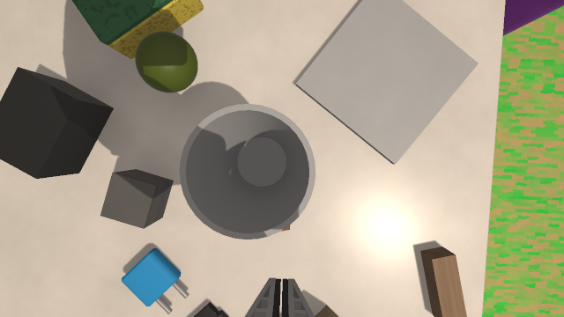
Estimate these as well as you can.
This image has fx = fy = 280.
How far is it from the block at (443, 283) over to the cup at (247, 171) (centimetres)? 17.5 cm
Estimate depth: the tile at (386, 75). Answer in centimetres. 22.2 cm
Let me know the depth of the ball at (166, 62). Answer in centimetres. 18.9 cm
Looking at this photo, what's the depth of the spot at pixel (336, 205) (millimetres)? 234 mm
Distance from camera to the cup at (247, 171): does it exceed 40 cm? No
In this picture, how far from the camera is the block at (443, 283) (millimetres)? 218 mm
